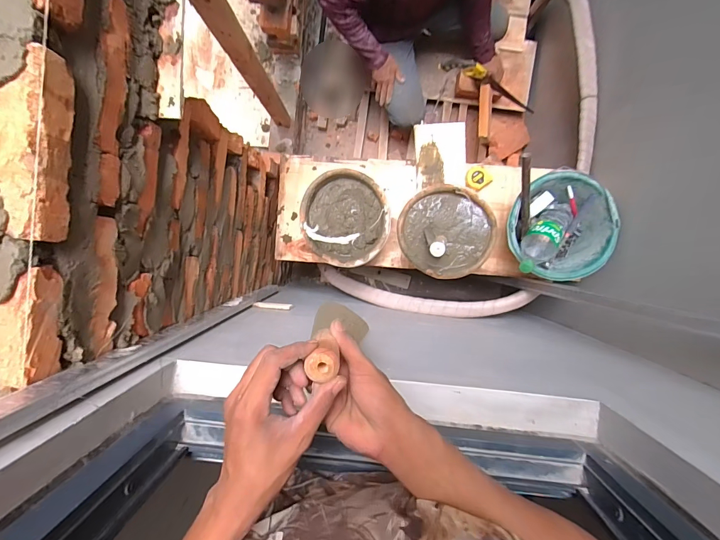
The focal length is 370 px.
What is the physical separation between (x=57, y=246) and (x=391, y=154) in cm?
145.5

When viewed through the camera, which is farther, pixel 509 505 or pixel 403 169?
pixel 403 169

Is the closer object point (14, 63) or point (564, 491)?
point (14, 63)

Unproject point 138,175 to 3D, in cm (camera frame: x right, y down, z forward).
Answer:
(-31.3, -13.4, 52.0)

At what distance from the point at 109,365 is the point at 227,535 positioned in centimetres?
27.9

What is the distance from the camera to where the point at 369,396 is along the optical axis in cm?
35.3

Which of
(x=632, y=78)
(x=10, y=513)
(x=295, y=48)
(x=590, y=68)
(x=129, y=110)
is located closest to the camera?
(x=10, y=513)

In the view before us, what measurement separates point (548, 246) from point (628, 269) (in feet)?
0.637

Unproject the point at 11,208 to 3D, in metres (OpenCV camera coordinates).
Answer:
(-0.348, -0.061, 0.368)

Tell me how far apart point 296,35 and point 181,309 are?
3.525 feet

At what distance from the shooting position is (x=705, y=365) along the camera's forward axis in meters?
0.715

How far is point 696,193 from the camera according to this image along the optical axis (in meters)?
0.778

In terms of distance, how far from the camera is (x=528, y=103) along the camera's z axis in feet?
5.263

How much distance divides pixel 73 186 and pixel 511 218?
3.019ft

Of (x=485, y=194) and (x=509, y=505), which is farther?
(x=485, y=194)

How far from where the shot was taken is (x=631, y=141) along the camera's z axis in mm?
980

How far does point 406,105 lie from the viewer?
1368 mm

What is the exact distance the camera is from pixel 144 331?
57.9 cm

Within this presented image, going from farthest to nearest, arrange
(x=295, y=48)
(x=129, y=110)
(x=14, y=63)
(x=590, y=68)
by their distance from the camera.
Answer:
(x=295, y=48), (x=590, y=68), (x=129, y=110), (x=14, y=63)

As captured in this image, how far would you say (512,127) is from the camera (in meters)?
1.587

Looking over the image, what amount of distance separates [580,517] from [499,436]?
138 mm

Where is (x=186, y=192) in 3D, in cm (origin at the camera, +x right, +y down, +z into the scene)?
(-31.8, -14.2, 67.4)

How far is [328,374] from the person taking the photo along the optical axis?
0.324m
